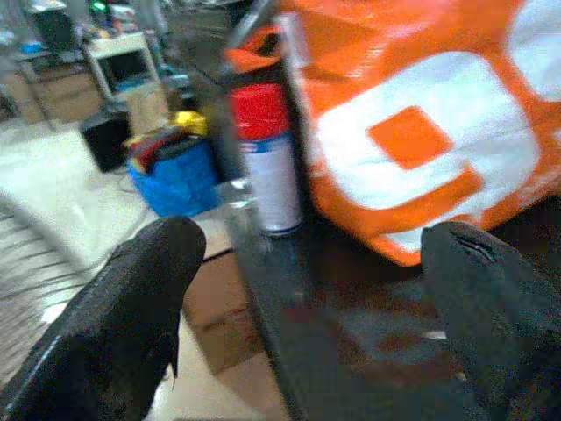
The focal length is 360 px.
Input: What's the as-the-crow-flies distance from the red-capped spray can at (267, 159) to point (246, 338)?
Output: 27.4 inches.
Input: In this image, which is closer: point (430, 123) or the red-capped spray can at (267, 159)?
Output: Point (430, 123).
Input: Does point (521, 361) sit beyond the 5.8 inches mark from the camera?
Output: No.
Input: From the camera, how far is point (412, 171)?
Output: 13.0 inches.
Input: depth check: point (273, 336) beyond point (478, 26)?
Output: Yes.
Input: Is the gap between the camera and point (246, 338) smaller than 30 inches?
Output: No.
